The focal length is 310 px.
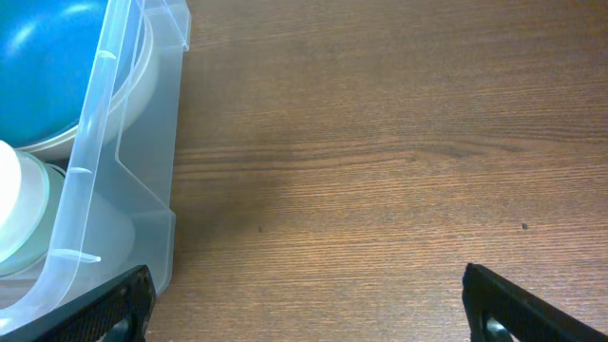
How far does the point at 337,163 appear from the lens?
0.294 meters

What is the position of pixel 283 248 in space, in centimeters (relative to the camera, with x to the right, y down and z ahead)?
(-1.5, 6.8, 26.7)

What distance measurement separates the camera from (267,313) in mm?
247

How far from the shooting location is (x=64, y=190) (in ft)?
0.495

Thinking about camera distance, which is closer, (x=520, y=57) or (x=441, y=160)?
(x=441, y=160)

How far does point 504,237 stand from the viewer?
0.253 meters

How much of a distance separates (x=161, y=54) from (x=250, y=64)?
0.097 meters

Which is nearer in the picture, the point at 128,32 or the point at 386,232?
the point at 128,32

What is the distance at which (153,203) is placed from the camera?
257mm

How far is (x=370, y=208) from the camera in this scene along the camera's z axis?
274 mm

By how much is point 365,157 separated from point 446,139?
80mm

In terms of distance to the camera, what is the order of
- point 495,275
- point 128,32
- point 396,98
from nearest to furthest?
point 495,275
point 128,32
point 396,98

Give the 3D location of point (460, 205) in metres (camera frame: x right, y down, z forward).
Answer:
(0.138, 0.031, 0.267)

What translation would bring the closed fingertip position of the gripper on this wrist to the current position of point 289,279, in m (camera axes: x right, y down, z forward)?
(-0.010, 0.056, 0.161)

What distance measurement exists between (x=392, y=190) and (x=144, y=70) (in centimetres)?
23.7

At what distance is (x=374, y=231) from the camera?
10.44 inches

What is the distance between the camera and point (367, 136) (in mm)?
303

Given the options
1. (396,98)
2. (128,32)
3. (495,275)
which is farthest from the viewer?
(396,98)

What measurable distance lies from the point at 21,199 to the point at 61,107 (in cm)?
21.3

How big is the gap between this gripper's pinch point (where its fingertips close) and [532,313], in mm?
58

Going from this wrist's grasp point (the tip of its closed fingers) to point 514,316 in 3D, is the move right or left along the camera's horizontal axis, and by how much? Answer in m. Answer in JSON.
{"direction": "right", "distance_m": 0.050}

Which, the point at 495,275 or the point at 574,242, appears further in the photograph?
the point at 574,242

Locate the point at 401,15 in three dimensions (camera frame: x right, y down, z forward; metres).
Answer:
(0.119, -0.184, 0.365)

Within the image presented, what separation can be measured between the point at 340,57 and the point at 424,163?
153mm

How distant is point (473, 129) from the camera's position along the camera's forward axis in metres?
0.295

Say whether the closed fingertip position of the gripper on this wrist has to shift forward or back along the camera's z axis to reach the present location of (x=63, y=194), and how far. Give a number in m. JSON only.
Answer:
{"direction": "forward", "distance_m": 0.055}

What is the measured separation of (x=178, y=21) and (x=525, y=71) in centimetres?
38.0
